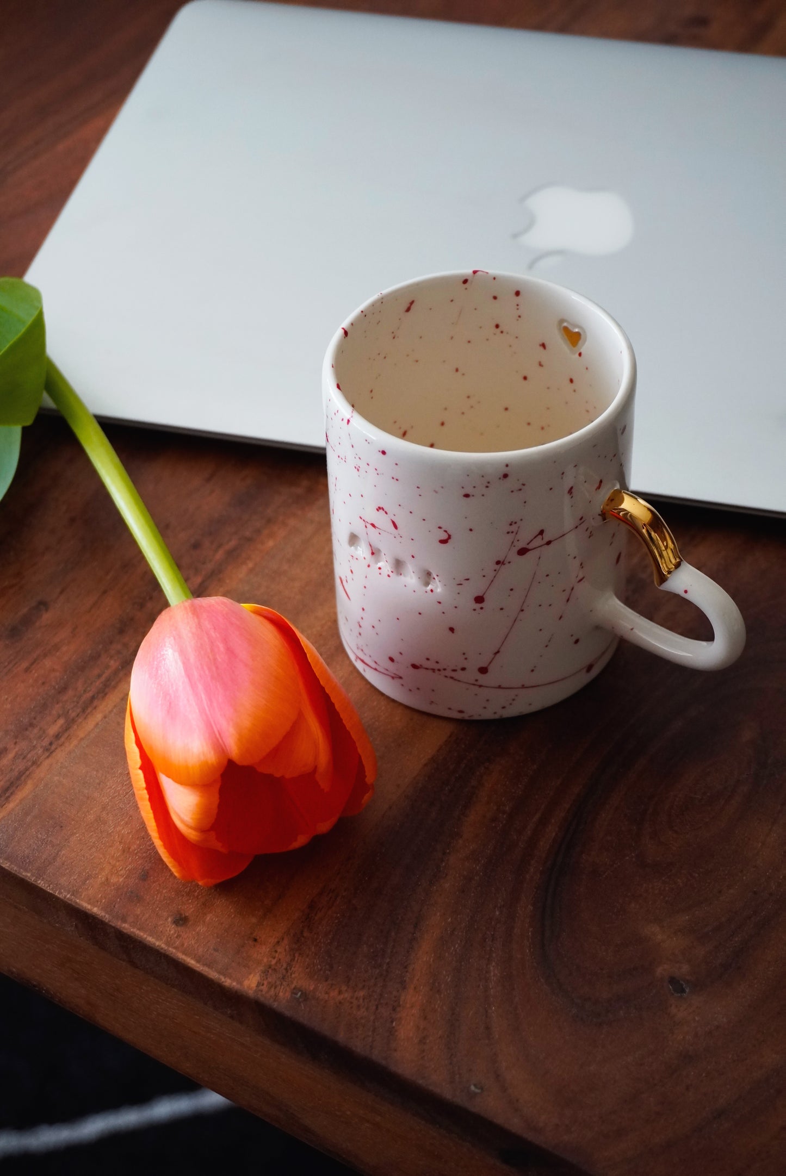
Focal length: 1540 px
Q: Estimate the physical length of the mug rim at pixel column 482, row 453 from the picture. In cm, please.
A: 7.7 cm
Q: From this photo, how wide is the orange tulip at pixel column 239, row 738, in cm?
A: 5.6 cm
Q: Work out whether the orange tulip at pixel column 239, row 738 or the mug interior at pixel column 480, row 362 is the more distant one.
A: the mug interior
